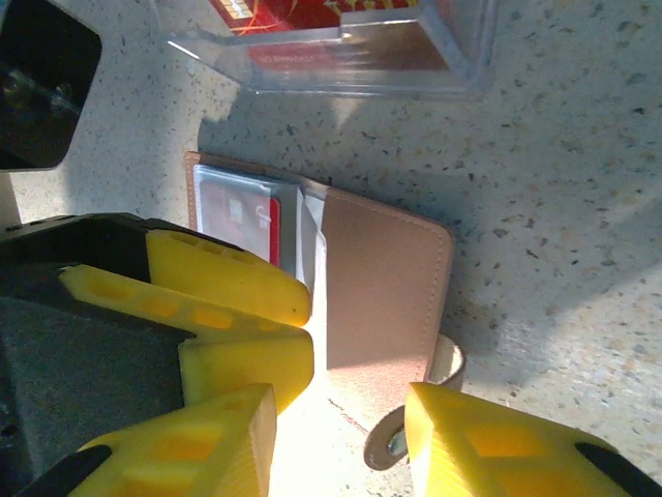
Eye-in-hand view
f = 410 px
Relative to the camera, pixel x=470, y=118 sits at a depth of 13 centimeters.
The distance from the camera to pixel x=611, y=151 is 11 centimeters.
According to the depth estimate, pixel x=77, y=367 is 8 centimeters from the camera.
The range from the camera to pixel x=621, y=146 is 11 centimeters.
